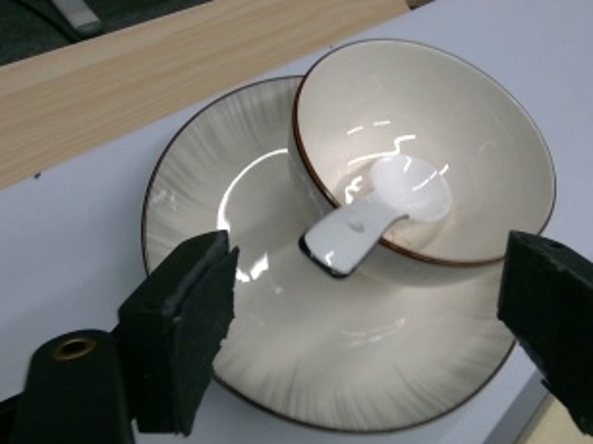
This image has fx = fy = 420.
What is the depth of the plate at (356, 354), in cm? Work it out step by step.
Actual span ≈ 16.4 cm
Edges: (171, 145), (451, 408)
Apparent span = √((451 − 171)² + (408 − 145)²) = 384 px
Depth = focal length × actual span / apparent span = 420 × 16.4 / 384 = 17.9 cm
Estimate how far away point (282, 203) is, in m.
0.217
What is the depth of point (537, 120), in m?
0.316
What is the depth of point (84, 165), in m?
0.208
